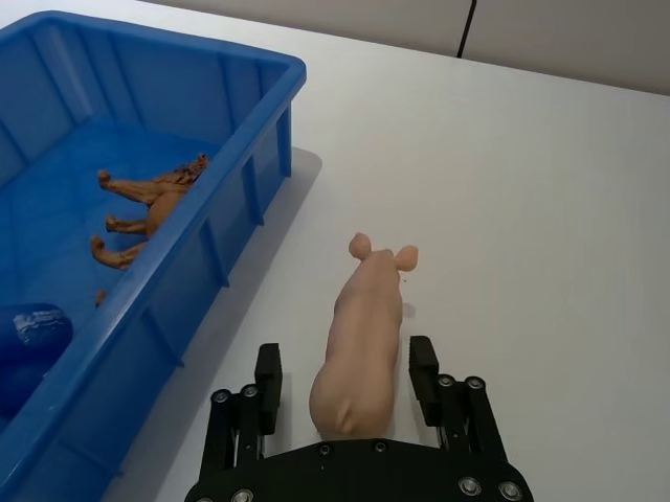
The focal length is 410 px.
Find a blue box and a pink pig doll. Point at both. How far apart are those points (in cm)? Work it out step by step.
Blue box: at (226, 173), depth ~ 17.2 cm
Pink pig doll: at (366, 324), depth ~ 15.6 cm
Gap in the image plane ~ 8.3 cm
Depth gap = 17.2 - 15.6 = 1.6 cm
Total distance = sqrt(gap in the image plane**2 + depth gap**2) = sqrt(8.3**2 + 1.6**2) = 8.5 cm
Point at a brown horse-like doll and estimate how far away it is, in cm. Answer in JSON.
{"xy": [152, 199], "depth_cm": 22.0}
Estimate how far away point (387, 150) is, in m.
0.303
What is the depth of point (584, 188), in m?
0.289
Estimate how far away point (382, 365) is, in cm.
14.7
